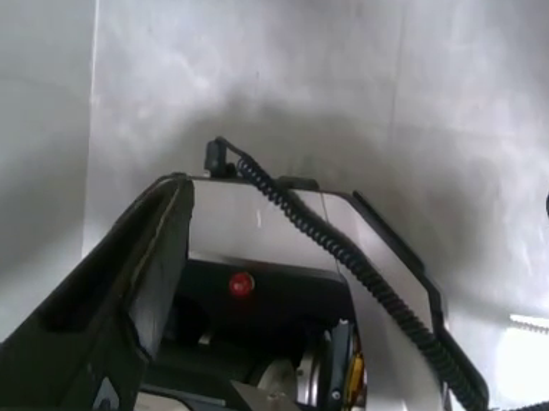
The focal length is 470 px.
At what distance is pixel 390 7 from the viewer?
721 millimetres

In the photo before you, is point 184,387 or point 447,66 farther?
point 447,66

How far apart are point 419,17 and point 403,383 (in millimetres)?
539

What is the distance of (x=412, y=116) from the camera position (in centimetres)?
71.8

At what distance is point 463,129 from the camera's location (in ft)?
2.269

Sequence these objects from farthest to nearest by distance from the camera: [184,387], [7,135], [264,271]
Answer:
[7,135]
[264,271]
[184,387]

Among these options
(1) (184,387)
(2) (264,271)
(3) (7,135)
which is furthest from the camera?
(3) (7,135)

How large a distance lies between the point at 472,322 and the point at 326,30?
52.8cm

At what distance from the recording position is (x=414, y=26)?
709mm

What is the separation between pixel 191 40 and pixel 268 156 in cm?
24.8

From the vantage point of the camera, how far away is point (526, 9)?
25.54 inches

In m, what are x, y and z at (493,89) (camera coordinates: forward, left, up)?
(0.672, -0.333, 0.177)

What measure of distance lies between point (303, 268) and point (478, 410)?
0.795 ft

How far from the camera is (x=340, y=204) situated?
509 millimetres

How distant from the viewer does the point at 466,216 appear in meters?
0.700

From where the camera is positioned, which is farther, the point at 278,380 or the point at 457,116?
the point at 457,116

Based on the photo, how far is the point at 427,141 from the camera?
71.2cm

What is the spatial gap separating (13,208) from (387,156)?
23.75 inches

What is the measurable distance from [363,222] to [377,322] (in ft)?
0.359

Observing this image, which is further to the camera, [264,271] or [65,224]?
[65,224]

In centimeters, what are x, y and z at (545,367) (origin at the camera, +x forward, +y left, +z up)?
(67.4, -42.0, -25.3)

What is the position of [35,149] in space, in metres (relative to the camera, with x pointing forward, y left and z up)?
(0.831, 0.389, 0.092)

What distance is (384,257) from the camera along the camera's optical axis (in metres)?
0.490
